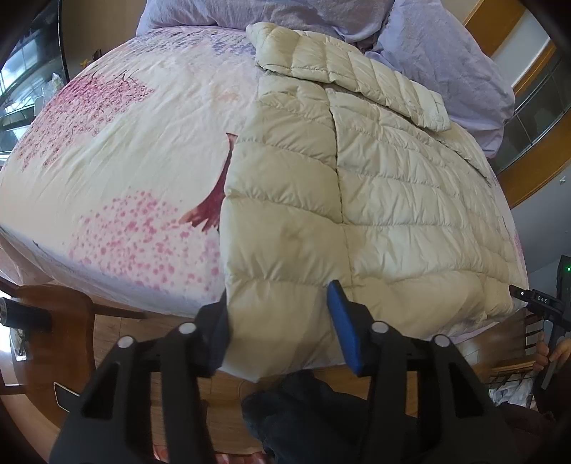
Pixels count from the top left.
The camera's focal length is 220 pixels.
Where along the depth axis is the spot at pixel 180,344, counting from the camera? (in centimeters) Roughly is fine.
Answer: 6
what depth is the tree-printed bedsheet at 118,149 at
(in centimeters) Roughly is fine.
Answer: 14
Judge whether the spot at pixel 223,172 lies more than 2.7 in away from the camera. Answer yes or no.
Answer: yes
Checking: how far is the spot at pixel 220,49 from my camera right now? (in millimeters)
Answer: 252
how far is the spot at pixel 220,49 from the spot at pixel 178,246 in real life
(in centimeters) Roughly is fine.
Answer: 33
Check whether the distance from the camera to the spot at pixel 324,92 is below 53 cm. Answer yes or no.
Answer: yes
